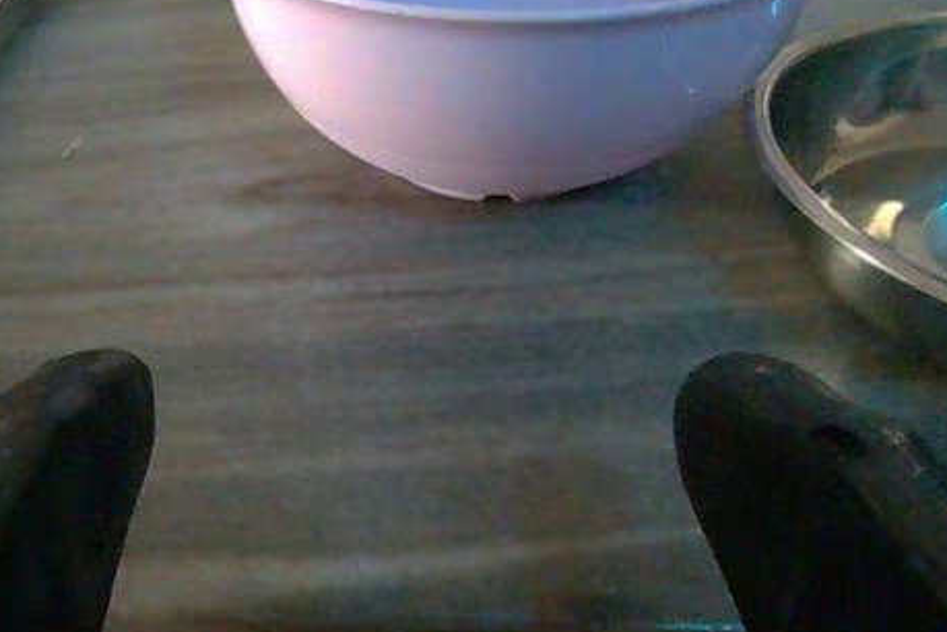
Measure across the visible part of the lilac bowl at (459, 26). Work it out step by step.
True size ~ 11.2 cm
Edges: (242, 26), (793, 26)
Apparent size = 793 - 242 = 551 px
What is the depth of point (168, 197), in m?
0.220
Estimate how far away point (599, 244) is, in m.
0.198
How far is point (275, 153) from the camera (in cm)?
23.3
